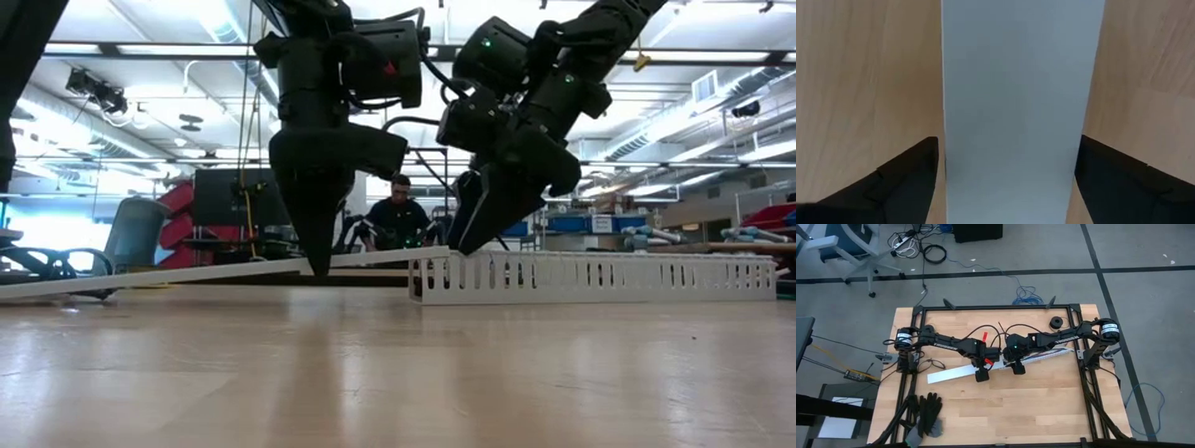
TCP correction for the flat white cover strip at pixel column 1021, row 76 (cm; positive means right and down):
(0.3, -3.5)
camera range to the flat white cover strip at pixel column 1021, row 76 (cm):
8.1
